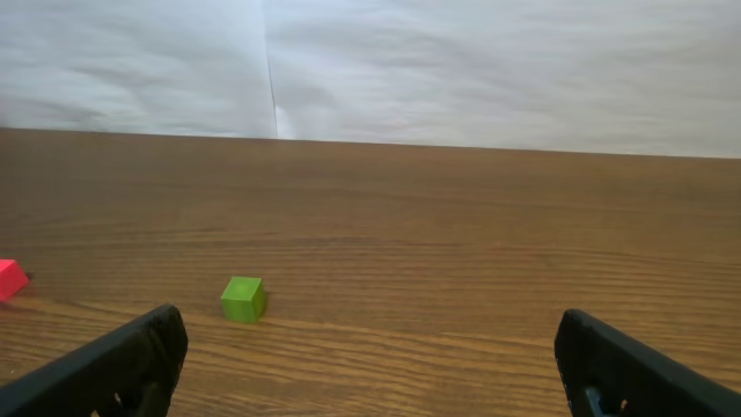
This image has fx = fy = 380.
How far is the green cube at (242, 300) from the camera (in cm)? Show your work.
Physical size ~ 3.6 cm
Endpoints: (241, 321), (245, 277)
Size in pixels = sqrt((245 - 241)**2 + (321 - 277)**2) = 44 px
Distance = focal length * physical size / size in pixels = 380 * 3.6 / 44 = 31.1 cm
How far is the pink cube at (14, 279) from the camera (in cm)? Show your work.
Physical size ~ 3.2 cm
Endpoints: (14, 260), (14, 294)
Size in pixels = 294 - 260 = 34 px
Distance = focal length * physical size / size in pixels = 380 * 3.2 / 34 = 35.8 cm
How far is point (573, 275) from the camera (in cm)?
36.7
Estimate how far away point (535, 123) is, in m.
0.59
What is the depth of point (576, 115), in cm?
57.6
